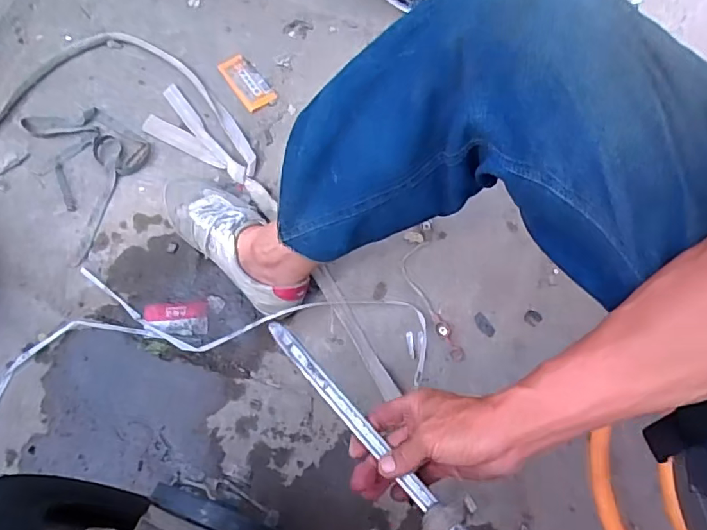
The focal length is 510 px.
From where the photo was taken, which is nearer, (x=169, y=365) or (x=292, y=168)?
(x=292, y=168)

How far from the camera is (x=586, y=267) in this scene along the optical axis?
0.44 m

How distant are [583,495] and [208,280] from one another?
576 mm

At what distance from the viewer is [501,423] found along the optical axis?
0.41m

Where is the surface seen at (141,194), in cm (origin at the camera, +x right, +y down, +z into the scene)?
(-32.9, -11.0, 79.9)

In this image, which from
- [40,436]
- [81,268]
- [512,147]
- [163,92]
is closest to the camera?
[512,147]

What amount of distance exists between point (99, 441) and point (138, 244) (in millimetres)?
282

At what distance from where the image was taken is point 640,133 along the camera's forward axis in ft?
1.16

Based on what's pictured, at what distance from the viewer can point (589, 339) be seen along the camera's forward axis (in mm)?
391

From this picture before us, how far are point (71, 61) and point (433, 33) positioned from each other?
71.9 cm

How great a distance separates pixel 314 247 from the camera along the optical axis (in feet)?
2.02

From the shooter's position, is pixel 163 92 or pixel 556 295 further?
pixel 163 92

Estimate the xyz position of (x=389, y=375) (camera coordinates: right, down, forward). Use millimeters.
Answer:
(49, 151, 704)

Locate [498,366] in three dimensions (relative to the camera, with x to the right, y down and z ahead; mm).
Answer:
(199, 138, 702)

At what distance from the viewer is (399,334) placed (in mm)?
719

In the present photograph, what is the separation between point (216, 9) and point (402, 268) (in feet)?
1.86

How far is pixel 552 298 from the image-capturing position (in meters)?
0.73

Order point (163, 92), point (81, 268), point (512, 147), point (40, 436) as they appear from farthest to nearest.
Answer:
1. point (163, 92)
2. point (81, 268)
3. point (40, 436)
4. point (512, 147)

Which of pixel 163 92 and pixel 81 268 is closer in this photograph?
pixel 81 268

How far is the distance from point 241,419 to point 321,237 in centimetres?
27.9

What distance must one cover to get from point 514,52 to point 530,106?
0.126 feet

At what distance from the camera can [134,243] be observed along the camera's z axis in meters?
0.78

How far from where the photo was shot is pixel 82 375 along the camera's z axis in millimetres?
709
